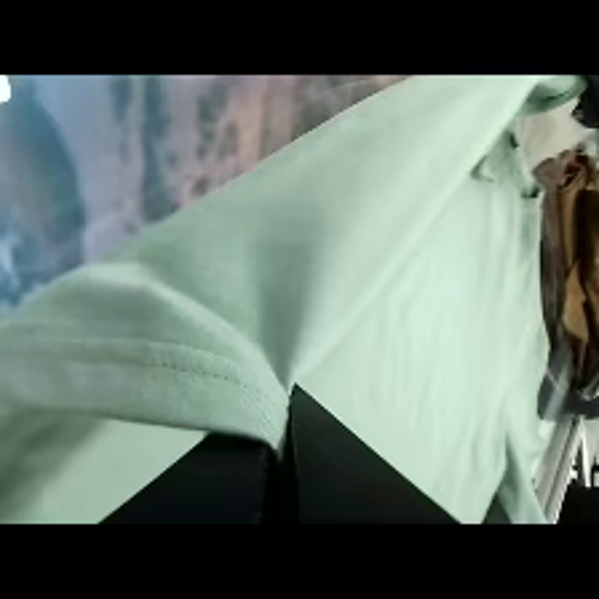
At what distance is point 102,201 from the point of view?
0.744 ft

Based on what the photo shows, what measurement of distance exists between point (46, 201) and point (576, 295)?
2.732 ft

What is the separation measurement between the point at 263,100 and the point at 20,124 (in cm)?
12.9

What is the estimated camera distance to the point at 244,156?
28.8 cm

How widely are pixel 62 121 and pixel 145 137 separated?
3.6 cm

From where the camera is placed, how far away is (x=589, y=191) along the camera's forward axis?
2.759ft

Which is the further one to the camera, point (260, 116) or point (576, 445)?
point (576, 445)

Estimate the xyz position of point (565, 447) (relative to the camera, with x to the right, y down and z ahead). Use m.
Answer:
(0.392, 0.189, 0.878)

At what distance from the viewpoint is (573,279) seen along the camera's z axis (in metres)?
0.876

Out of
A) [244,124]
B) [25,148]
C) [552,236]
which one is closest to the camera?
[25,148]

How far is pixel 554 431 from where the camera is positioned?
84.0 cm

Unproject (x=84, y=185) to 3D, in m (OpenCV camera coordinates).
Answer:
(-0.067, -0.043, 0.220)

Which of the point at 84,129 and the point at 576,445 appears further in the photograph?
the point at 576,445

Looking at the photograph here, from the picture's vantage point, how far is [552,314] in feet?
2.718

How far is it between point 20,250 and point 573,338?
0.868 m

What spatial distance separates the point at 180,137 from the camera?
0.257m

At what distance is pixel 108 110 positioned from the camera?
227 mm

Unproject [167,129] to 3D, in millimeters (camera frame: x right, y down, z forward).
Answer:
(-44, -70, 250)

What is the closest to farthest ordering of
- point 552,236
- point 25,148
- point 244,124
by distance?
point 25,148, point 244,124, point 552,236

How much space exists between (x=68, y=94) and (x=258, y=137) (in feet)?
0.336

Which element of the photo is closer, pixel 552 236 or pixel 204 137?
pixel 204 137

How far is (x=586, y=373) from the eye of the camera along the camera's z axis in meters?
0.948

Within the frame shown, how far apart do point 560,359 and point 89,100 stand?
0.797 metres
